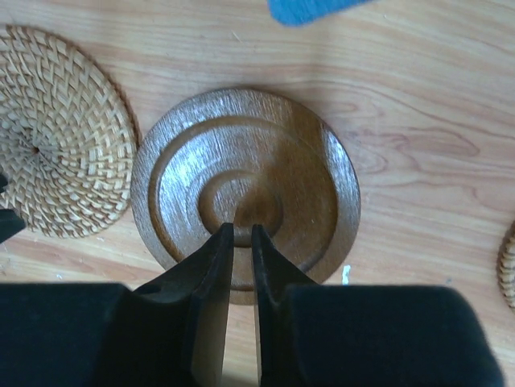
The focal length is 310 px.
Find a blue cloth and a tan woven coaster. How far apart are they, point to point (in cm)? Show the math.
Blue cloth: pixel (290, 12), depth ≈ 5.6 cm
Tan woven coaster: pixel (68, 136), depth ≈ 15.2 cm
Offset across the image ≈ 9.8 cm
Depth offset = 15.2 − 5.6 = 9.6 cm
Straight-line distance = √(offset across the image² + depth offset²) = √(9.8² + 9.6²) = 13.7 cm
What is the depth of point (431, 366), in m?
0.029
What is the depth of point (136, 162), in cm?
14.8
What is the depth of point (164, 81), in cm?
14.0
